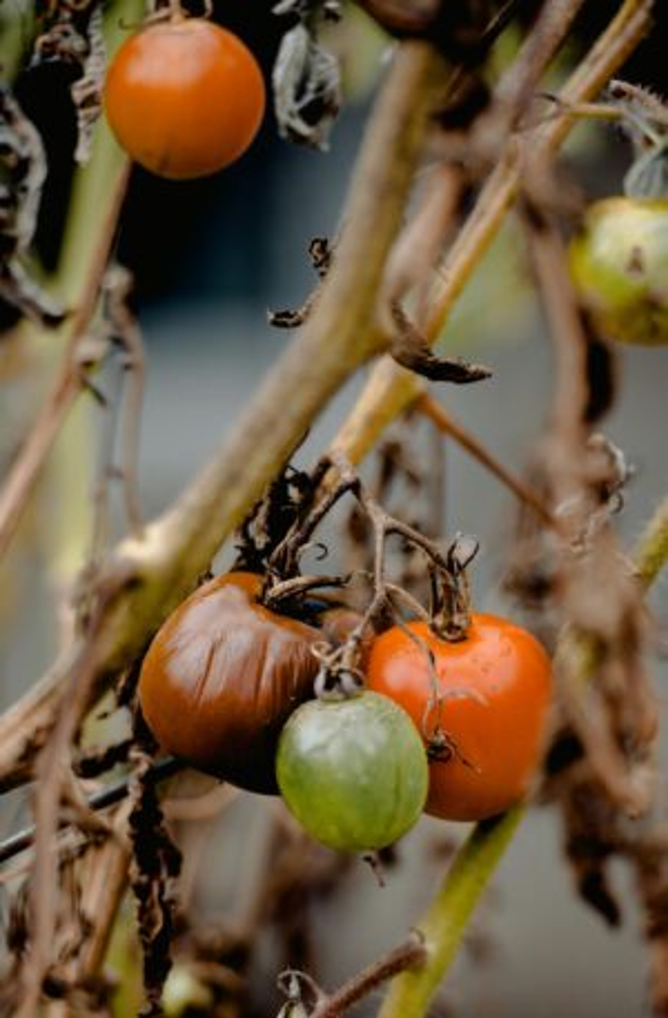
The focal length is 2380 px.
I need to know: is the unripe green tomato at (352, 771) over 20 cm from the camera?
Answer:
Yep.
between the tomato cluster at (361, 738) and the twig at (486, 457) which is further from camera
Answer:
The twig.
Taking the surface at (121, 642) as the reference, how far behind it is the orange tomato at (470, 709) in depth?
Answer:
8.3 cm.
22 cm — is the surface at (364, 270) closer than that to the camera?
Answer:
Nope.
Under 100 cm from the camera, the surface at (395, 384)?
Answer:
Yep.
